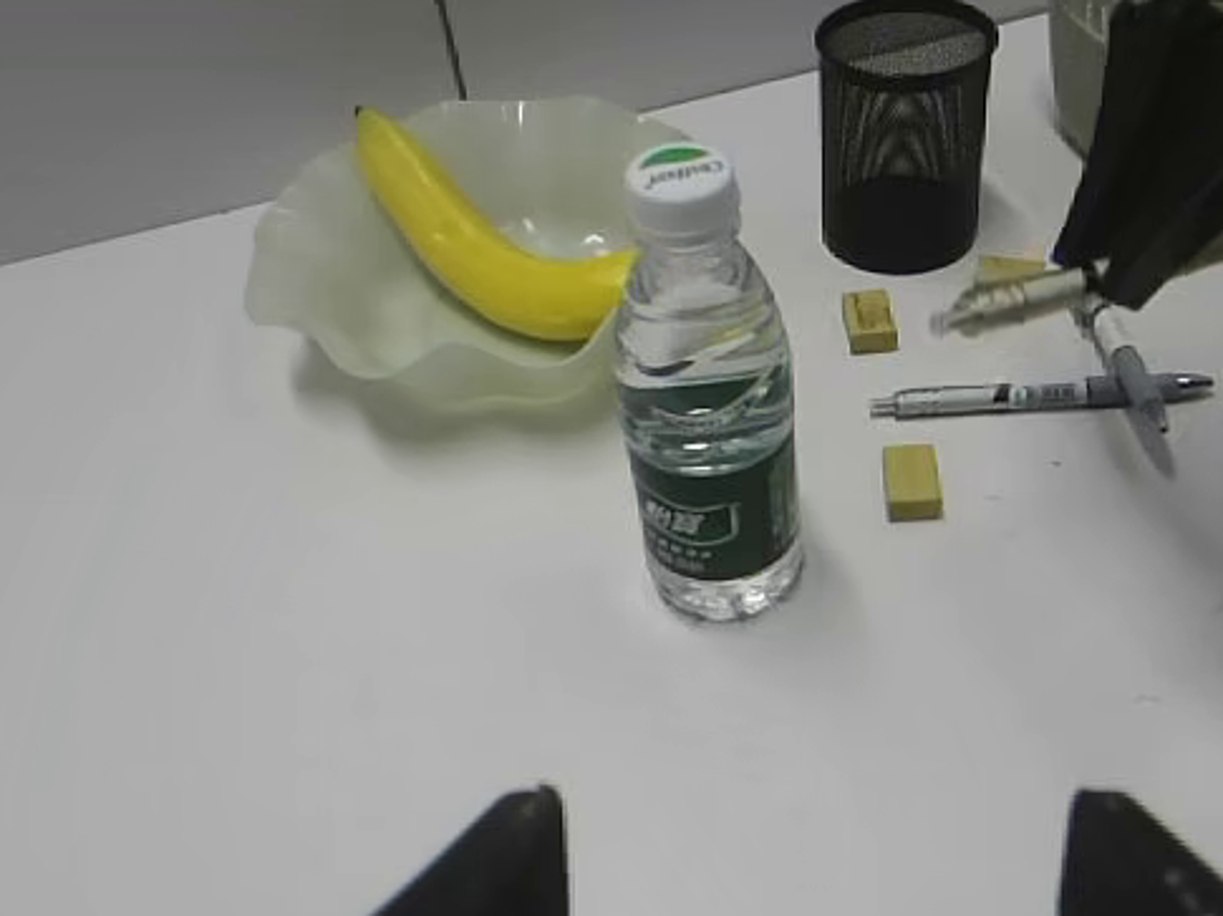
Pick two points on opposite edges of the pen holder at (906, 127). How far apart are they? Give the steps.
Real span ≈ 7.4 cm
Edge pixels: (820, 135), (984, 135)
Span in pixels = 984 − 820 = 164 px
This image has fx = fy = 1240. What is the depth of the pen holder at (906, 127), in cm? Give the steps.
Distance from the camera = focal length × real span / span in pixels = 1240 × 7.4 / 164 = 56.0 cm
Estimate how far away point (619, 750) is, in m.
0.419
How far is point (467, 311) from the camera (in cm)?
59.0
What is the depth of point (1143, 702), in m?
0.423
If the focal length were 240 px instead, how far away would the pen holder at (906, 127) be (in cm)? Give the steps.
Distance from the camera = focal length × real span / span in pixels = 240 × 7.4 / 164 = 10.8 cm
